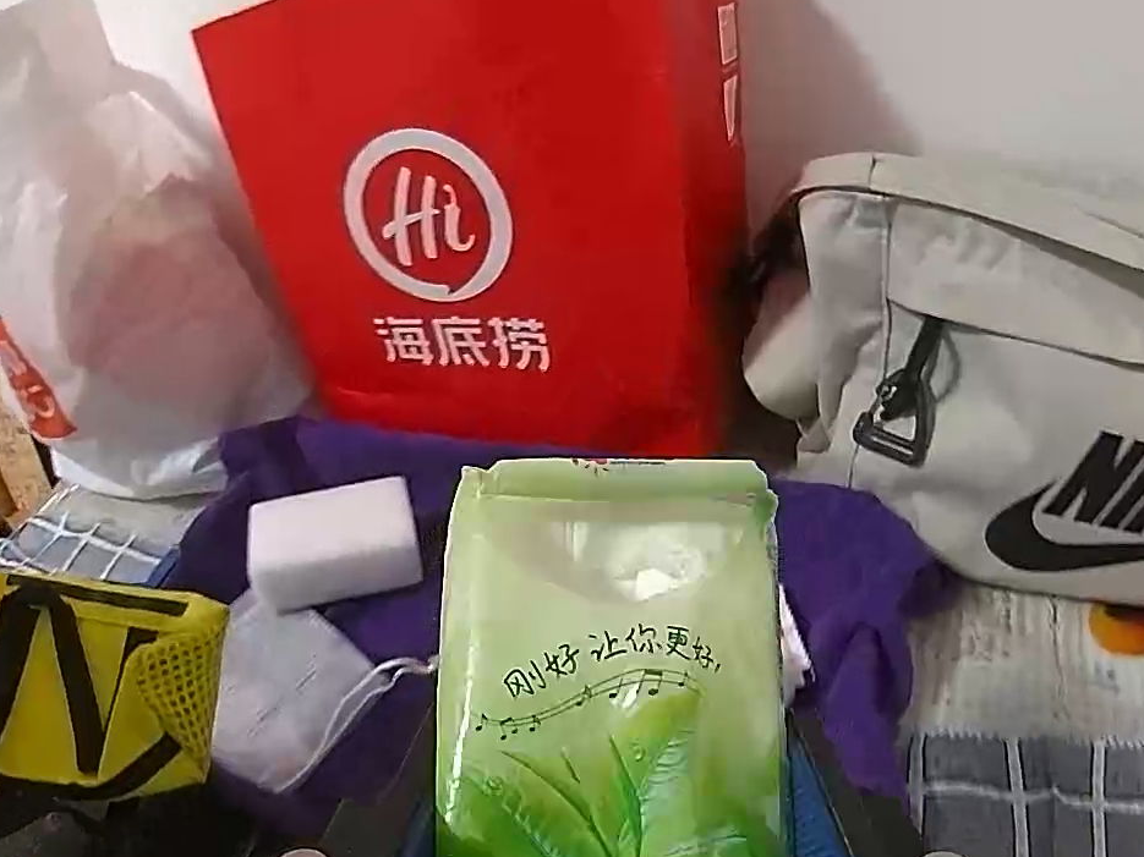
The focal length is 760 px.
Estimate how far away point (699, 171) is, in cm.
28.0
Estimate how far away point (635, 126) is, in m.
0.249
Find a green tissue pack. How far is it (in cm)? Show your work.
Location: (612, 713)
Opposite edges: (437, 710), (782, 703)
Span in the image = √((782 - 437)² + (710 - 703)²) = 345 px
Physical span ≈ 4.8 cm
Distance = focal length · physical span / span in the image = 760 · 4.8 / 345 = 10.6 cm
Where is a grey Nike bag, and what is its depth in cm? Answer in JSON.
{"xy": [1122, 399], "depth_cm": 24.2}
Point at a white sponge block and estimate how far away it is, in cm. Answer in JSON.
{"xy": [348, 542], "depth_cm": 32.5}
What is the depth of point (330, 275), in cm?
33.9
